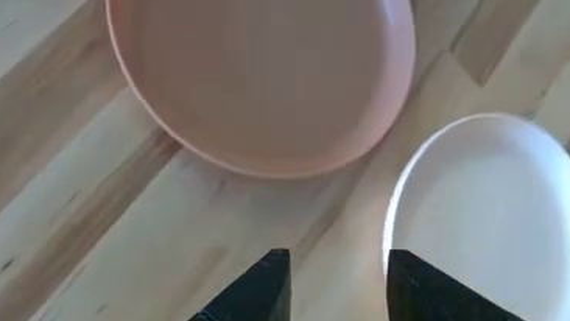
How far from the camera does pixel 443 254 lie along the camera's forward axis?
338mm

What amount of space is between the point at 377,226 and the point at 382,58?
112mm

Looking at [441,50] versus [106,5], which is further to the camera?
[441,50]

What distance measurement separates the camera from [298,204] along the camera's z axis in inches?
12.04

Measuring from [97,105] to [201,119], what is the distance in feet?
0.182

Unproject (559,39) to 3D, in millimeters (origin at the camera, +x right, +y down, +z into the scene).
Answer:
(226, -99, 411)

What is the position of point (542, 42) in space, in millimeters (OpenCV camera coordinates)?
(207, -94, 403)

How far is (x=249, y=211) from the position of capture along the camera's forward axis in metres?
0.294

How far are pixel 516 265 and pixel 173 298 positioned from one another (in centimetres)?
24.7

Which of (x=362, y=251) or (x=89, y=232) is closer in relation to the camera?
(x=89, y=232)

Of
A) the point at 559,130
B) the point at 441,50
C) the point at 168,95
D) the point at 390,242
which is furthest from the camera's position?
the point at 559,130

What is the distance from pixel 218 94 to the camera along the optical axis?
29.6 cm

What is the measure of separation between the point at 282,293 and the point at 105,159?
0.688 ft

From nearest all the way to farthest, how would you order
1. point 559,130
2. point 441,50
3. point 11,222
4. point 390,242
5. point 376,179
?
1. point 11,222
2. point 390,242
3. point 376,179
4. point 441,50
5. point 559,130

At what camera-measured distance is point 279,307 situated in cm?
7.9

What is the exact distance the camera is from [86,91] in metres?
0.270

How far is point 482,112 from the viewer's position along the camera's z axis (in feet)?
1.210

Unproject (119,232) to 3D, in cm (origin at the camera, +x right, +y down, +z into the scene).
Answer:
(-8.7, 3.8, 26.6)

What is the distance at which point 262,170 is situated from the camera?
0.285 meters

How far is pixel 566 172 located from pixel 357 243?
0.181 m

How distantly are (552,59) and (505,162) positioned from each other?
4.12 inches

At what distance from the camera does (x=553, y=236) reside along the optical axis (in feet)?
1.237

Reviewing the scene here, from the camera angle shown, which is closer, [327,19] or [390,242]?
[390,242]
